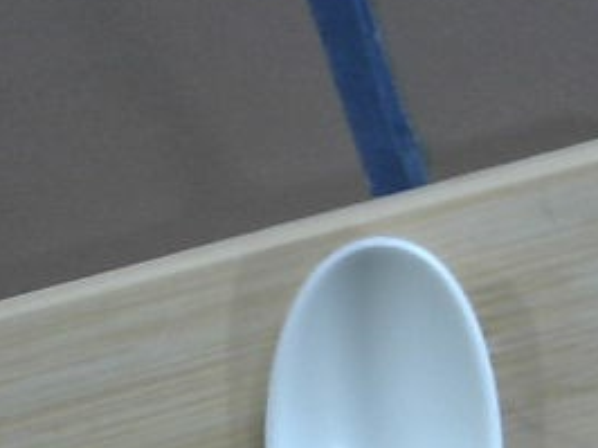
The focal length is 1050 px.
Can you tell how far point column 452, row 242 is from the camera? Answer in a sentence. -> Measured from the camera, point column 452, row 242 is 15.3 cm away.
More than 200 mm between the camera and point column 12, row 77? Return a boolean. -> False
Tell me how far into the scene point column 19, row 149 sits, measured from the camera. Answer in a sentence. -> Point column 19, row 149 sits 17.1 cm from the camera.
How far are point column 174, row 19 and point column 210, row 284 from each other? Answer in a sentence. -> The real-world distance between point column 174, row 19 and point column 210, row 284 is approximately 4.5 cm.
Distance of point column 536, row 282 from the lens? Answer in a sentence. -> The camera is separated from point column 536, row 282 by 15.3 cm.
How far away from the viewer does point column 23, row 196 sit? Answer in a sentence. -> Point column 23, row 196 appears at a camera distance of 17.2 cm.
